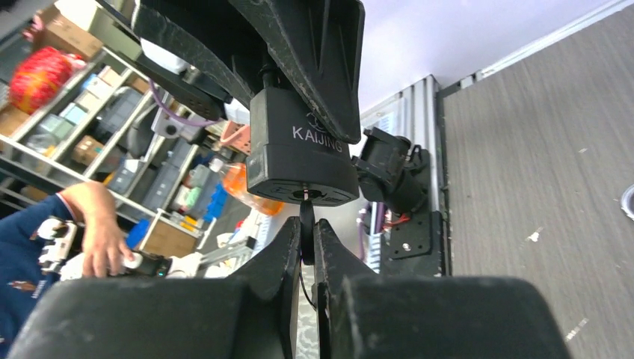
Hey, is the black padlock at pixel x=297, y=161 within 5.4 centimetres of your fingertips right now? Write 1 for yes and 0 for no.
1

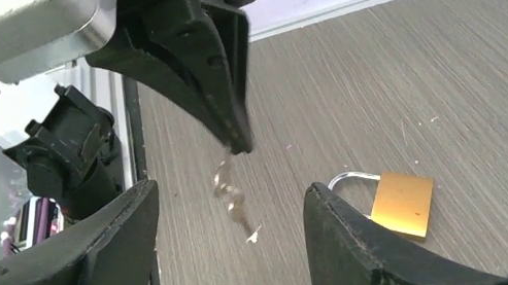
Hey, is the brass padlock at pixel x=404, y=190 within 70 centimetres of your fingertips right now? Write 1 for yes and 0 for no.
1

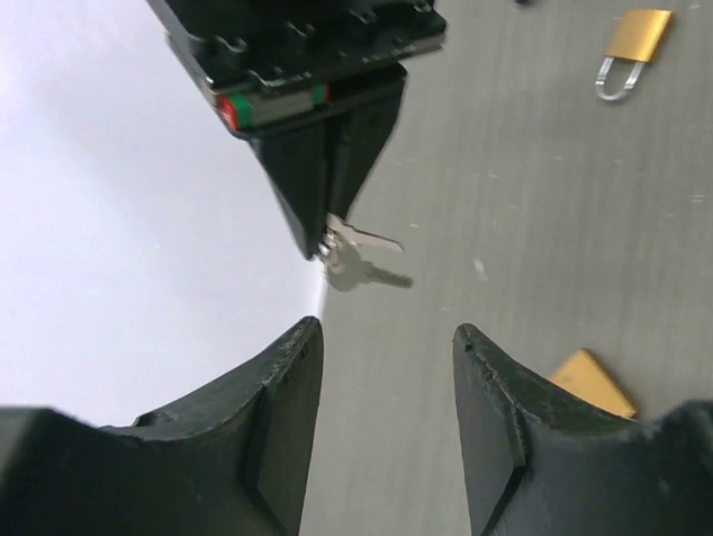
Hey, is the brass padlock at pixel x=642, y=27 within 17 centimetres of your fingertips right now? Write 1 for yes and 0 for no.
0

